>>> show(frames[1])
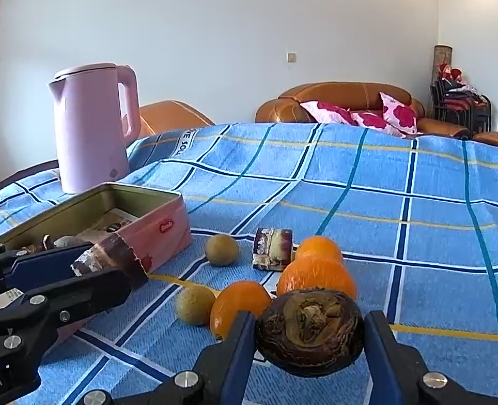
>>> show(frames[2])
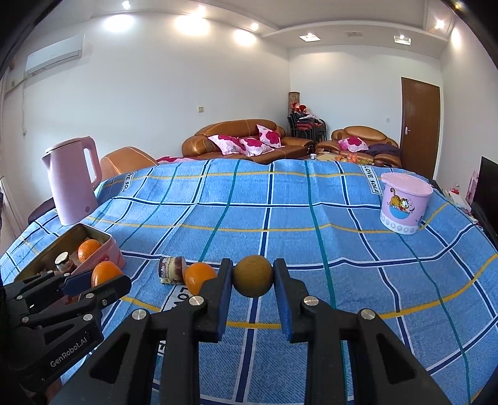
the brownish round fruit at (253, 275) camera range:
0.11 m
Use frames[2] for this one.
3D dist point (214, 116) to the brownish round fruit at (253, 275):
3.06 m
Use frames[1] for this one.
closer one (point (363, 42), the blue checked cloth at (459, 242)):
the blue checked cloth at (459, 242)
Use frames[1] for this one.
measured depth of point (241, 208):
0.37 m
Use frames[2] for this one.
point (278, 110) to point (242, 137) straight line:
1.61 m
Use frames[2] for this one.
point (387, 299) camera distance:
0.15 m
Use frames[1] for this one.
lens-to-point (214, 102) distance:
2.53 m
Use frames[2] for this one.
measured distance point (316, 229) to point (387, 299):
0.15 m
